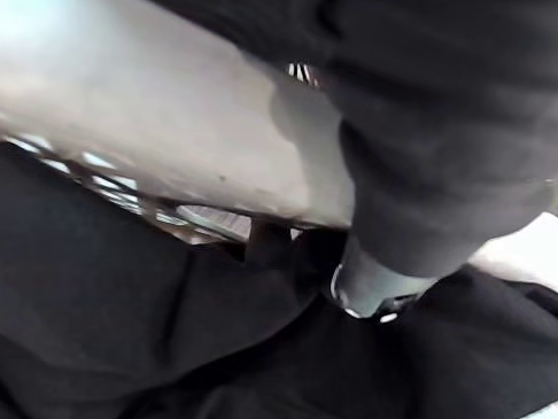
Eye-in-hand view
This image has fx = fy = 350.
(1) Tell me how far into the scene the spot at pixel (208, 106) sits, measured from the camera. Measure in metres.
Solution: Its depth is about 0.08 metres.
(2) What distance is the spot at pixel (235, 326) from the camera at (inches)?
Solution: Around 4 inches.
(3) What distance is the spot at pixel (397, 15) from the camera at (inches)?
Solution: I'd estimate 2 inches.
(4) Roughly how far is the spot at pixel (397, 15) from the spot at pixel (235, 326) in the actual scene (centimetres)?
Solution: roughly 8 centimetres
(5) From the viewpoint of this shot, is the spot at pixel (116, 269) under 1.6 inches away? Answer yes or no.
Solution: No
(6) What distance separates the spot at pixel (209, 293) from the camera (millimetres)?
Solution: It's roughly 97 millimetres from the lens.
